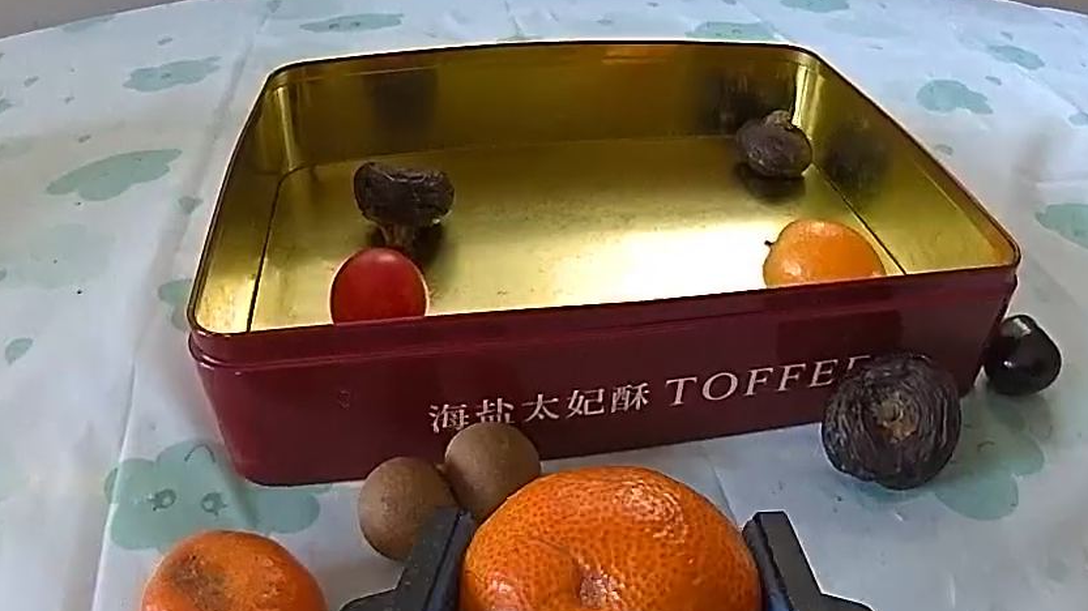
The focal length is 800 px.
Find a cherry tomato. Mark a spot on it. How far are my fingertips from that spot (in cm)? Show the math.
Where the fingertips would meet: at (605, 532), depth ~ 13.1 cm
Cherry tomato: at (379, 283), depth ~ 23.1 cm
Ahead = object depth - fingertip depth = 23.1 - 13.1 = 10.0 cm
Right of the fingertips ~ -6.7 cm
Down from the fingertips ~ -4.6 cm
Distance = sqrt(ahead**2 + right**2 + down**2) = sqrt(10.0**2 + (-6.7)**2 + (-4.6)**2) = 12.9 cm
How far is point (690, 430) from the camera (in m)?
0.221
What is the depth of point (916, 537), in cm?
20.2
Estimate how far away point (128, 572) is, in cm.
17.4
